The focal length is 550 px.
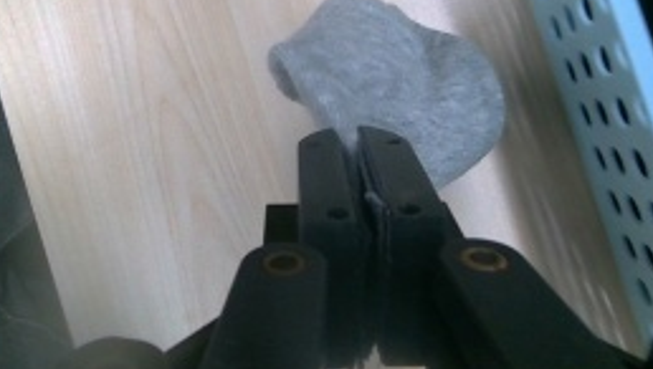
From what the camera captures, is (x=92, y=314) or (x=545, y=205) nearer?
(x=545, y=205)

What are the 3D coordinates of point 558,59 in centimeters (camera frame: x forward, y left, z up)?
(19.0, -7.9, 4.3)

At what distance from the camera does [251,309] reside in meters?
0.064

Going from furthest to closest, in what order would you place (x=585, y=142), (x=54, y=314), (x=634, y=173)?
(x=54, y=314)
(x=585, y=142)
(x=634, y=173)

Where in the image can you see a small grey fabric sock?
(393,84)

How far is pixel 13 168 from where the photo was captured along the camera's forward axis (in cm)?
34.1

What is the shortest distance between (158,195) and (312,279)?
0.169m

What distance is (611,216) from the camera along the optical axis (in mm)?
191

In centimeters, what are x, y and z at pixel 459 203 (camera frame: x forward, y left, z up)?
(21.1, -5.0, -0.7)

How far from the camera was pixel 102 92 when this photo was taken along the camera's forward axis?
223 mm

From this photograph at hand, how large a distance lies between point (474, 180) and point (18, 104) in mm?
191

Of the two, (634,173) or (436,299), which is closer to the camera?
(436,299)

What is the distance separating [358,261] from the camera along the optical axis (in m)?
0.083

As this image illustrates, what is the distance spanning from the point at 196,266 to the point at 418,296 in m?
0.158

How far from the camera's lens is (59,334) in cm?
37.0

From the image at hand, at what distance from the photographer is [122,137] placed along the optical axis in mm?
224

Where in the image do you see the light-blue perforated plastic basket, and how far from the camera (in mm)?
(626, 66), 126 mm

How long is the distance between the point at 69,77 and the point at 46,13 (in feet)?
0.096

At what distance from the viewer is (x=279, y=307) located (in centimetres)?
6.4
